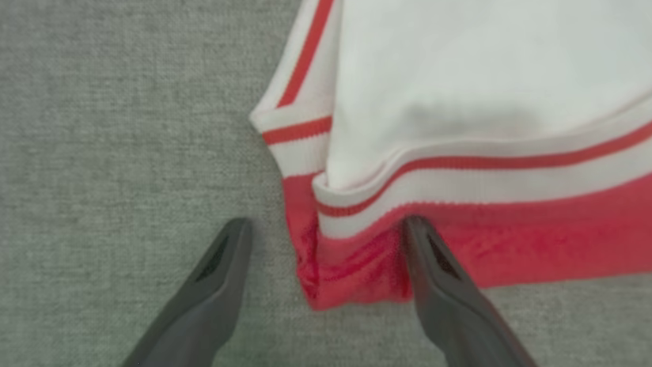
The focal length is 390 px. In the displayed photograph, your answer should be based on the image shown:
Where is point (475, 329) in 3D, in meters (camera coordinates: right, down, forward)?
(0.027, 0.026, 0.069)

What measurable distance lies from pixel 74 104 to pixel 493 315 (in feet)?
0.35

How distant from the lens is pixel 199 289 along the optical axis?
0.08m

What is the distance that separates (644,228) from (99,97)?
0.462ft

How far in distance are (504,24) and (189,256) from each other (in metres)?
0.10

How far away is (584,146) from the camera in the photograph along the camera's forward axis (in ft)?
0.31

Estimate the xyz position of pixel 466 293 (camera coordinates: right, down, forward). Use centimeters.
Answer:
(2.8, 2.2, 7.6)

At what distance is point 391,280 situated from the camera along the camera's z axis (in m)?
0.10

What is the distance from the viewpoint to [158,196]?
94mm

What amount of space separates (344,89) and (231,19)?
0.111 feet

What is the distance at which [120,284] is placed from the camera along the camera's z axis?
9.3 cm

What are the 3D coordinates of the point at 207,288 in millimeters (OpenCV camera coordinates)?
(-24, 21, 76)

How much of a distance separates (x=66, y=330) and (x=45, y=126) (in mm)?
52

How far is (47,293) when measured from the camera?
0.09m

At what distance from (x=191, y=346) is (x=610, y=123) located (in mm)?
106

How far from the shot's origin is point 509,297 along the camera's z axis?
0.10 metres

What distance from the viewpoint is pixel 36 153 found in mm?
94

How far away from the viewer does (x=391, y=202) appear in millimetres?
95
